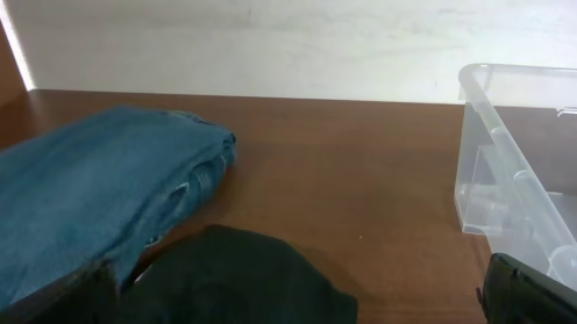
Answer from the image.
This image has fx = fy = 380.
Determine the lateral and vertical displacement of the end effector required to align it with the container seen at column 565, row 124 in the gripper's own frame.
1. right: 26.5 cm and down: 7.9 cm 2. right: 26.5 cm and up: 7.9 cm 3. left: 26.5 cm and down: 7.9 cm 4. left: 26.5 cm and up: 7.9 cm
1
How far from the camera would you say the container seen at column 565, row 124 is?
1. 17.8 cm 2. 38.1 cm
2
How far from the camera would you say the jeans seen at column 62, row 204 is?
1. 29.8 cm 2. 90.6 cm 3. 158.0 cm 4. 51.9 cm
1
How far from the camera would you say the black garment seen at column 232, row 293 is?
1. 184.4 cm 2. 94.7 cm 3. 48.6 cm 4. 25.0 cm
4
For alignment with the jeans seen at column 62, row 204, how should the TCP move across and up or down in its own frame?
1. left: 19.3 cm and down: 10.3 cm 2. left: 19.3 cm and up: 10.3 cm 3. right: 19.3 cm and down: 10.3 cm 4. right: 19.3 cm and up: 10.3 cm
1
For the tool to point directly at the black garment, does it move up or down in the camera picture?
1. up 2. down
2
